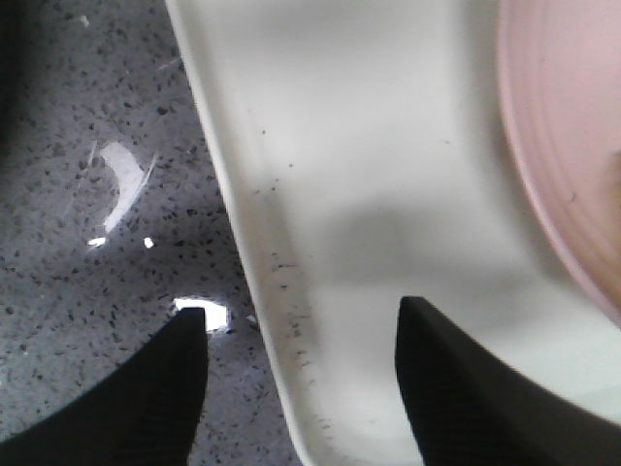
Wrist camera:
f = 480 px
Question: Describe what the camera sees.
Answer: A white tray with a raised rim and rounded corner rests on a dark, speckled, shiny surface. Part of a pale pink dish shows at the right edge, and two dark gripper fingers reach in from the bottom.

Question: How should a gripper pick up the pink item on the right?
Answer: Pinch its rim gently and keep it level

Question: depth check: the spot at pixel x=556, y=437 vs the speckled grey table at x=88, y=194, which is farther
Answer: The speckled grey table at x=88, y=194

Question: i need the depth for the spot at pixel x=419, y=291
Report lengths in cm.
Answer: About 16 cm

Question: what depth is the spot at pixel x=376, y=315 at
Report lengths in cm.
Answer: About 16 cm

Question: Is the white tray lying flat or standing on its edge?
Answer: Lying flat

Question: distance from camera to the spot at pixel x=109, y=401? Report lengths in cm.
Answer: About 7 cm

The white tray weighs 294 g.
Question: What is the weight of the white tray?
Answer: 294 g

